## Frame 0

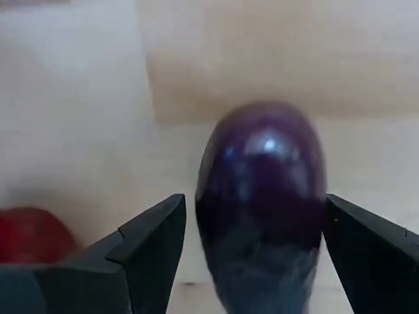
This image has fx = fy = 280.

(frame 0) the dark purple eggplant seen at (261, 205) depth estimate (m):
0.09
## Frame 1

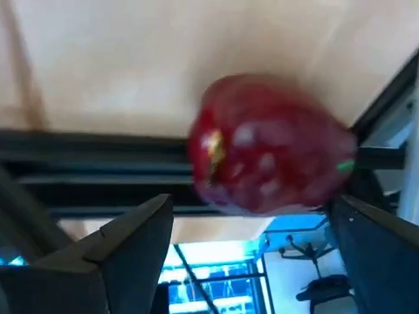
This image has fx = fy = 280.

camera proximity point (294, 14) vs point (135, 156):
point (294, 14)
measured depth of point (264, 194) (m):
0.13
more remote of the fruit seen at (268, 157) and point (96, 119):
point (96, 119)
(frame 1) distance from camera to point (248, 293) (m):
2.52
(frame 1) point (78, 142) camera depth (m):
0.17
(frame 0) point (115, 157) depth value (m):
0.13
